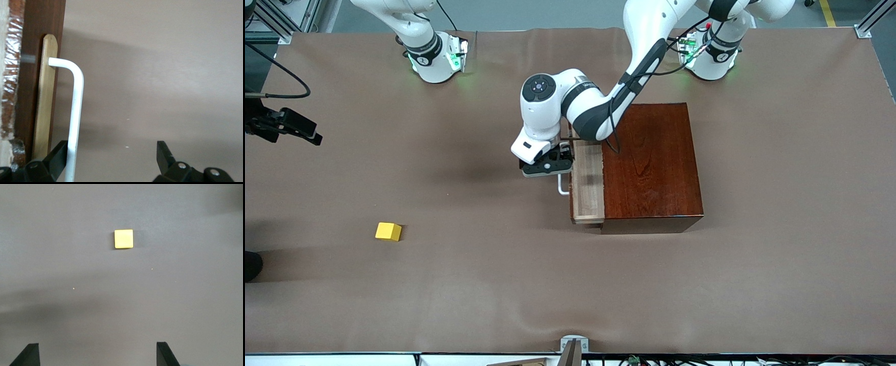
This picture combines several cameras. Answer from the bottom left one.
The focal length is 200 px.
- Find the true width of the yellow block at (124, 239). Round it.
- 5 centimeters
